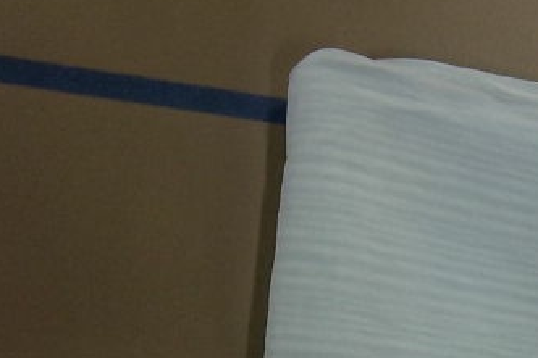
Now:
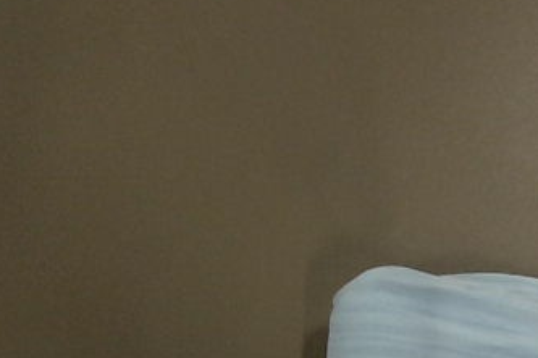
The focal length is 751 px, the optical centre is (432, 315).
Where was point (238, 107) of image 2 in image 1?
out of view
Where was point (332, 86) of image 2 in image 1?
out of view
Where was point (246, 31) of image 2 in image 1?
out of view
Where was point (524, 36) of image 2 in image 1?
out of view
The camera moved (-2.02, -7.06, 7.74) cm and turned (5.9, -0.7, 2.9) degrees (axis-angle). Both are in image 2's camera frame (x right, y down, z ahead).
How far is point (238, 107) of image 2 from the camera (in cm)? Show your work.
Same point in image 1: out of view, so can't triangulate
Depth by eye ≈ 22.3 cm
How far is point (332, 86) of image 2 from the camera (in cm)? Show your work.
Same point in image 1: out of view, so can't triangulate
Depth by eye ≈ 22.9 cm
